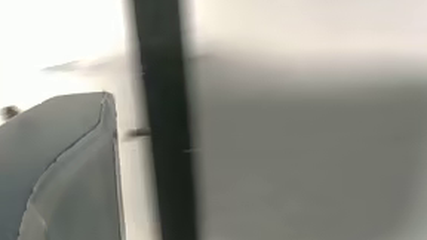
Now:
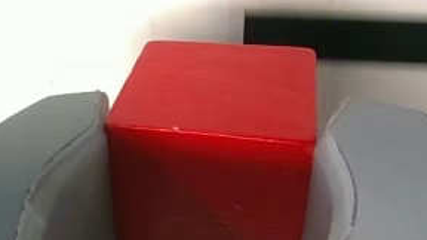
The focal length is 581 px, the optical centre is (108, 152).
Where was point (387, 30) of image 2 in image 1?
out of view
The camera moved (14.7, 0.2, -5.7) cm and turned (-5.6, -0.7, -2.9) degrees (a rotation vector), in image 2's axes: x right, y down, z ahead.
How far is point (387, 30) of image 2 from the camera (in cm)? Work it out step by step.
In image 1: out of view, so can't triangulate
Estimated depth ≈ 19.4 cm
